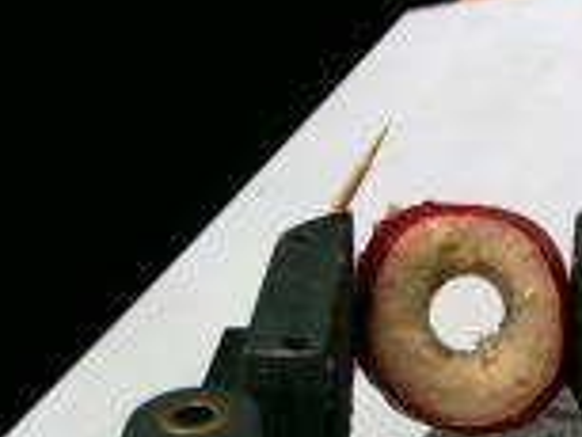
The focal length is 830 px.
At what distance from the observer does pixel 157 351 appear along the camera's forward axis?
0.446 m

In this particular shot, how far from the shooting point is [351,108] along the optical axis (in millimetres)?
532

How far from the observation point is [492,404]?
0.085 m

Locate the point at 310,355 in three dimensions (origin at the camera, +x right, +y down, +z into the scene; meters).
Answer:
(0.002, 0.012, 0.073)

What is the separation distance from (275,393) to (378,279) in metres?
0.023

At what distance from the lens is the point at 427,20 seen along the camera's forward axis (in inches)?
22.26

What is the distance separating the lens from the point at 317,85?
4.711 feet

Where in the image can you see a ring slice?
(465, 317)

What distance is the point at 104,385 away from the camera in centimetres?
45.7

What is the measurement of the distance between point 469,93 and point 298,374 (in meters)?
0.384

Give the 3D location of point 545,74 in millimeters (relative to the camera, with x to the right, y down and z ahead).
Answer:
(126, -72, 398)

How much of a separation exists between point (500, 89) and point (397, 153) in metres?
0.063

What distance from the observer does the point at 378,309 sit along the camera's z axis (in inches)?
3.55

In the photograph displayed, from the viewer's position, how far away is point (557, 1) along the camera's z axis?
0.453 metres

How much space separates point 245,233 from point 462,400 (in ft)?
1.328
